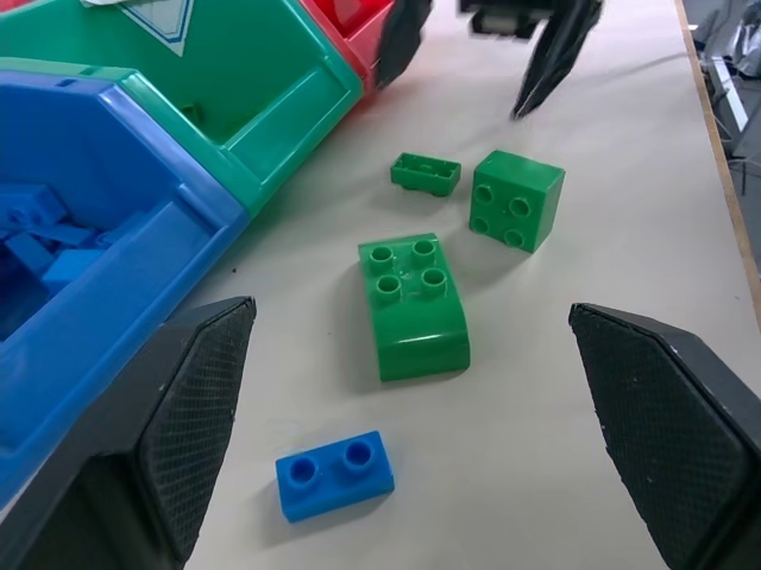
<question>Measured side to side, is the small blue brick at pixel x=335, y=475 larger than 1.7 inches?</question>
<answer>No.</answer>
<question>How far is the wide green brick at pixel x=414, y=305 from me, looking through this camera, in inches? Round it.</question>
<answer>6</answer>
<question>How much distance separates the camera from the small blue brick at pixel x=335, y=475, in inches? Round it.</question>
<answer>5</answer>
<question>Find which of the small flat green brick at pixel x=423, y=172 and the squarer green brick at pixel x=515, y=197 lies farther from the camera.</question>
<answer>small flat green brick</answer>
